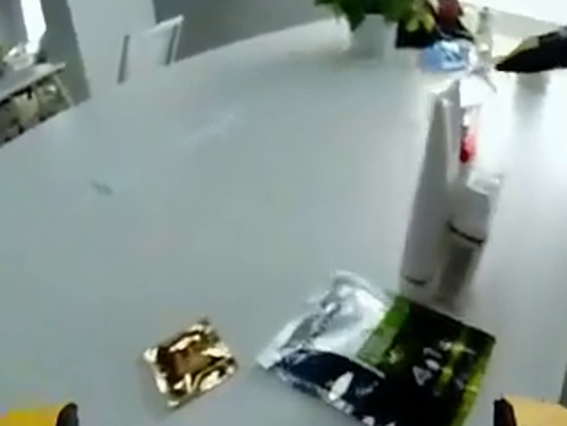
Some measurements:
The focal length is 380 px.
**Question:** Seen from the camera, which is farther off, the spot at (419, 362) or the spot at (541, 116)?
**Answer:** the spot at (541, 116)

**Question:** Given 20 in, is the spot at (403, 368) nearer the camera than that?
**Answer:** yes

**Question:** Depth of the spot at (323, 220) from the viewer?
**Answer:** about 16 in

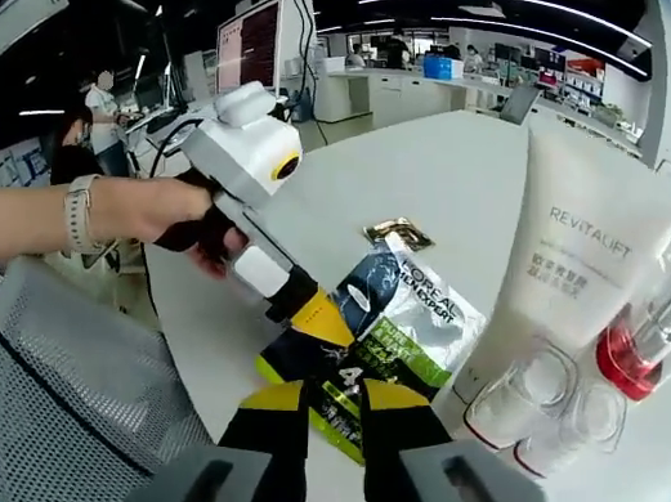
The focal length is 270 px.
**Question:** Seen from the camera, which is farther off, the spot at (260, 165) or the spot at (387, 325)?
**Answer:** the spot at (387, 325)

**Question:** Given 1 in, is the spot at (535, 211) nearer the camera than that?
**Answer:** no

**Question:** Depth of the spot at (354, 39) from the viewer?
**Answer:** about 171 in

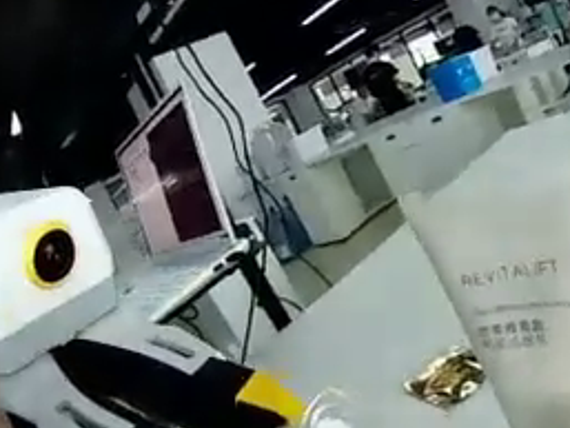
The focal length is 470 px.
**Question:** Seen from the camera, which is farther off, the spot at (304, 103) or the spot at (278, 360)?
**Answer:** the spot at (304, 103)

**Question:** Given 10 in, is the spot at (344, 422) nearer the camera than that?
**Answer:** yes

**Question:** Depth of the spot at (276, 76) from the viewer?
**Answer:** about 227 in

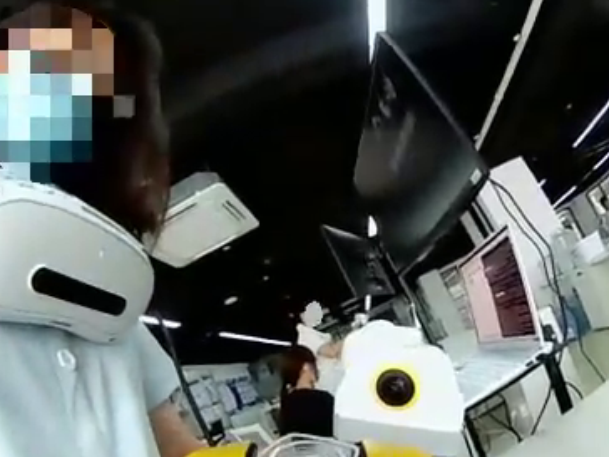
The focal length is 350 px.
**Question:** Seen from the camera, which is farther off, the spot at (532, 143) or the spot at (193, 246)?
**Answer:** the spot at (532, 143)

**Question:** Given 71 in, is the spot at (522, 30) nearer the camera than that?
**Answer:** no

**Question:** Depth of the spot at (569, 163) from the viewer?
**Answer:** about 167 in

